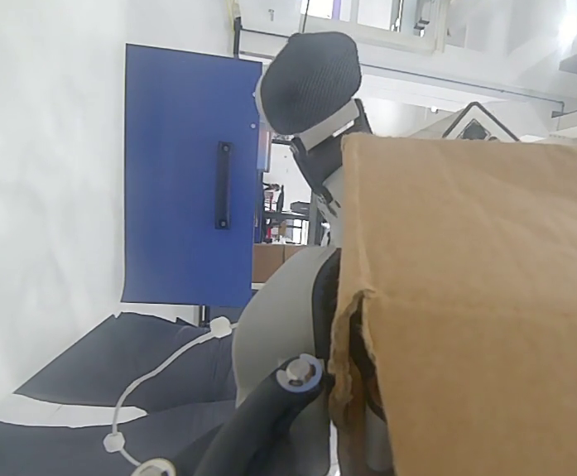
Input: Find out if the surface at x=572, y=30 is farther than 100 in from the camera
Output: Yes
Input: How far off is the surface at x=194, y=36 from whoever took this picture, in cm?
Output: 406.8 cm
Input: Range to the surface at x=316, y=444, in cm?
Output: 8.5 cm
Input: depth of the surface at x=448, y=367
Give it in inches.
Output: 2.6 in
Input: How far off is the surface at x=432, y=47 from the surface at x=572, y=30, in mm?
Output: 1902 mm
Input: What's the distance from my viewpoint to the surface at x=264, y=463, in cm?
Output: 7.4 cm
